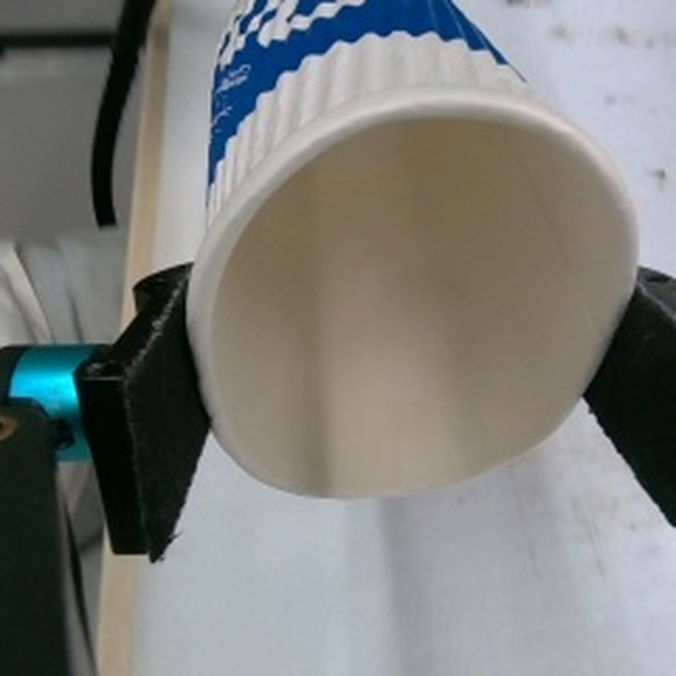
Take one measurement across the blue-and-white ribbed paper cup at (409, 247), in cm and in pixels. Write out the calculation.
True size ≈ 6.0 cm
Edges: (204, 247), (635, 247)
Size in the image = 635 - 204 = 431 px
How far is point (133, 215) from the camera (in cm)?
30.2
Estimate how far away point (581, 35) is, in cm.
37.8
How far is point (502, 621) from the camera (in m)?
0.207
